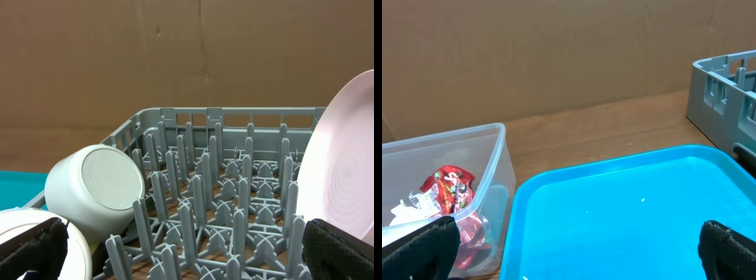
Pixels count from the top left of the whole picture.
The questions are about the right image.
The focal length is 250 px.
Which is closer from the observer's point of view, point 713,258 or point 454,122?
point 713,258

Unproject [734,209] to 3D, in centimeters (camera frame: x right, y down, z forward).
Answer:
(18.9, 8.0, 27.9)

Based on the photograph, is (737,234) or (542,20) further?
(542,20)

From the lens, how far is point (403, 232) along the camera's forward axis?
21.8 cm

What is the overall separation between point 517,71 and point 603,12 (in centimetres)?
22.7

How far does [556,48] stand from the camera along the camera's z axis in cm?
55.8

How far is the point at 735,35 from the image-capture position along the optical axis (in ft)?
1.80

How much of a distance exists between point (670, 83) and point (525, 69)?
346 millimetres

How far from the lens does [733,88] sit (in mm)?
335

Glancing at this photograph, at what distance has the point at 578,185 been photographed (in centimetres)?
37.1

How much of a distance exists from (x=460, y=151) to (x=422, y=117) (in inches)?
13.25

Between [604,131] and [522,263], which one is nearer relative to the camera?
[522,263]

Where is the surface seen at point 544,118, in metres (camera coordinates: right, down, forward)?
(-0.057, -0.051, 0.603)

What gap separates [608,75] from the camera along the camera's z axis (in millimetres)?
590

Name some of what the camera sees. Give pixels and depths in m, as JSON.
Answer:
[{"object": "tub", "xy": [494, 156], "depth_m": 0.293}]

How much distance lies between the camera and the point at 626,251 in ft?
0.86

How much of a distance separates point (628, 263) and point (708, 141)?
10.19 inches

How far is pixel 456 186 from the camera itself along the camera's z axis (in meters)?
0.32
